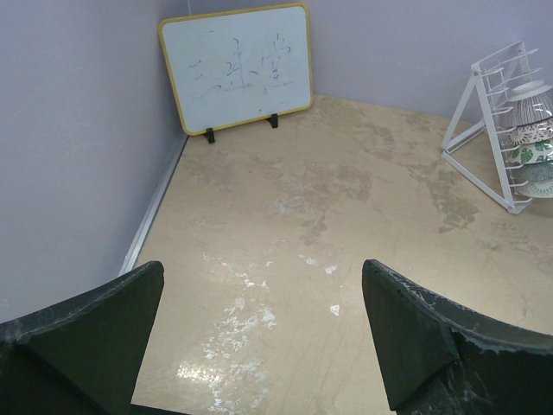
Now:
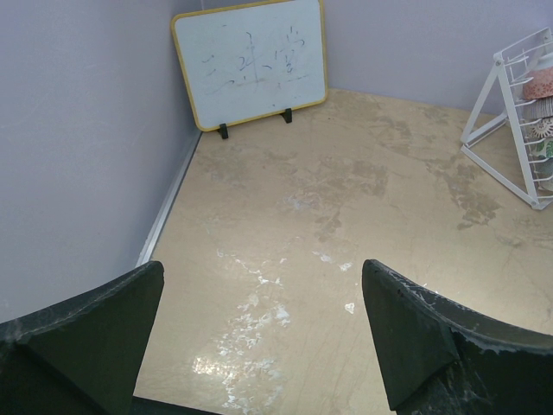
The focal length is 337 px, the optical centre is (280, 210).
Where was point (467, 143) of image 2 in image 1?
[447, 150]
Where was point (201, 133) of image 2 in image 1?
[188, 137]
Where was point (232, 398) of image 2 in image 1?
[218, 401]
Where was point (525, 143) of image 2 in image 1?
[502, 150]
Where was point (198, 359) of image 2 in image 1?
[184, 362]
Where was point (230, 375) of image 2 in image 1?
[216, 378]
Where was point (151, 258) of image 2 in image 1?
[137, 262]
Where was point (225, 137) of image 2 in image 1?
[211, 141]
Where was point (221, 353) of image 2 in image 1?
[207, 356]
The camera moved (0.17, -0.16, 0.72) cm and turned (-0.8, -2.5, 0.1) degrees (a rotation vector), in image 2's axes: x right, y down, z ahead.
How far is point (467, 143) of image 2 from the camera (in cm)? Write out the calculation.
In image 1: (447, 150)
Lens distortion: small
Corrected for the turn = (447, 150) rotated by (0.8, 2.5, -0.1) degrees = (466, 143)
Shift in x = 466 - 467 = -1 px, too small to triangulate
Estimated depth ≈ 71.8 cm
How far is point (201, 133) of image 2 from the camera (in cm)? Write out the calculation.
In image 1: (188, 137)
Lens distortion: small
Corrected for the turn = (188, 137) rotated by (0.8, 2.5, -0.1) degrees = (203, 133)
Shift in x = 203 - 201 = 2 px, too small to triangulate
Estimated depth ≈ 71.5 cm
